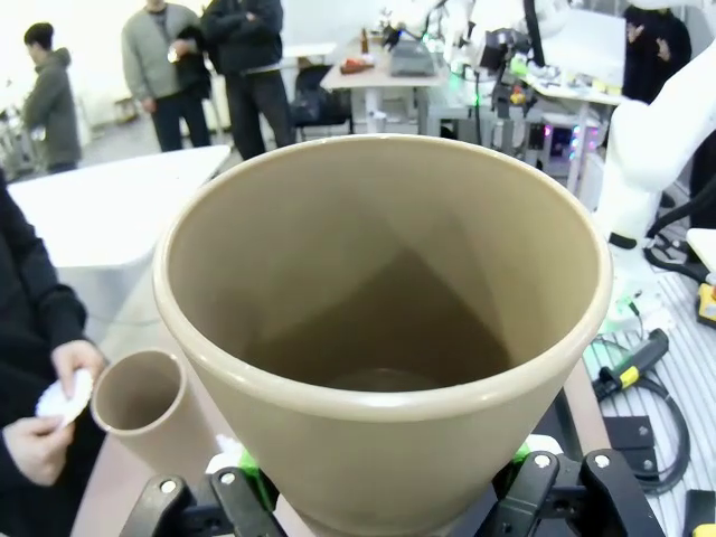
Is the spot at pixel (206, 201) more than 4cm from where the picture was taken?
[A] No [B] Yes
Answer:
[B]
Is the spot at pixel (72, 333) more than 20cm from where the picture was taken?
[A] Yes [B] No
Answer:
[A]
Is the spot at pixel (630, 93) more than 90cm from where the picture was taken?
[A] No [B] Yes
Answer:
[B]
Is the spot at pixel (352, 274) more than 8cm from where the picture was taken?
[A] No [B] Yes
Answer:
[B]
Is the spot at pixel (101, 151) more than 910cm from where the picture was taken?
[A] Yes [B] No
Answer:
[B]
